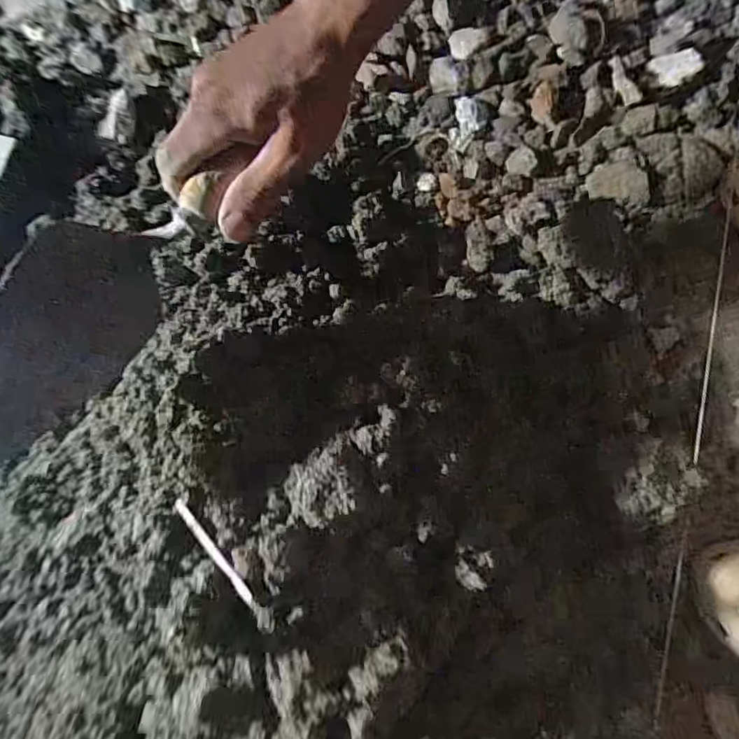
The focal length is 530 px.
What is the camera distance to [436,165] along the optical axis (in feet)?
1.692

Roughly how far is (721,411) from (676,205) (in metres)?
0.194

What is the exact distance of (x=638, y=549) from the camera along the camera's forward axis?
0.426 m

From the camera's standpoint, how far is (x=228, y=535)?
315 millimetres

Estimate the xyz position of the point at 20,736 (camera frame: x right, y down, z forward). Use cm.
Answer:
(-24.1, 25.4, 36.5)

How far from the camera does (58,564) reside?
1.275ft

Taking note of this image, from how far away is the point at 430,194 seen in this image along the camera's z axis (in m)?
0.508

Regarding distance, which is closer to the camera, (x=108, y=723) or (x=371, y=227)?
(x=108, y=723)

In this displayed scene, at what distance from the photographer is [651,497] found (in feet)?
1.276

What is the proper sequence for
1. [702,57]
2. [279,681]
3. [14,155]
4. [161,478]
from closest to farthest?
1. [279,681]
2. [161,478]
3. [14,155]
4. [702,57]

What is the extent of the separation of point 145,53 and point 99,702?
589 millimetres

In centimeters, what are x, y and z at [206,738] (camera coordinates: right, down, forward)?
(-11.4, 25.8, 36.8)

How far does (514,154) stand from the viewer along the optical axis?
0.508m

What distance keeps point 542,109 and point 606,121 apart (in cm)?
6.1

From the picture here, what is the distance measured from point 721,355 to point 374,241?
32.3 cm

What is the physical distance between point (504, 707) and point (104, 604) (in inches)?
11.77

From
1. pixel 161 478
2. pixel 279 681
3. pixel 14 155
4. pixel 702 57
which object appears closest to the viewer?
pixel 279 681

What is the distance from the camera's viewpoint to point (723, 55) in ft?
1.713

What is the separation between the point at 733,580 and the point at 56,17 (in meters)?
0.818

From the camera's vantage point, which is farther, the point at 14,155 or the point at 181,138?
the point at 14,155

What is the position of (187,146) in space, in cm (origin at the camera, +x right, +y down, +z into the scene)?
(-10.3, -12.7, 30.0)

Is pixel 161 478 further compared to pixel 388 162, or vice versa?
pixel 388 162

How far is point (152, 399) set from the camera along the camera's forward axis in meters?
0.364
